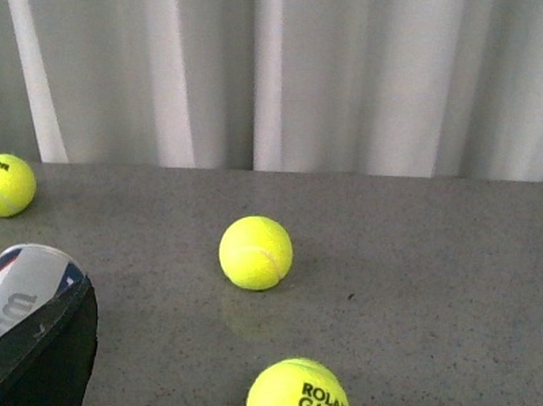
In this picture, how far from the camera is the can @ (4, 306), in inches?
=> approx. 14.7in
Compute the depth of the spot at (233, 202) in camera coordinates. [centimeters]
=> approx. 64.6cm
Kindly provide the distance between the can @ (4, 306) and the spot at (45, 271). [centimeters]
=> approx. 4.4cm
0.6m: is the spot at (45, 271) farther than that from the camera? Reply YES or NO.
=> NO
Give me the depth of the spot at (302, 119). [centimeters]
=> approx. 67.2cm
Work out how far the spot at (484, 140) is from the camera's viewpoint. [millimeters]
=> approx. 720mm
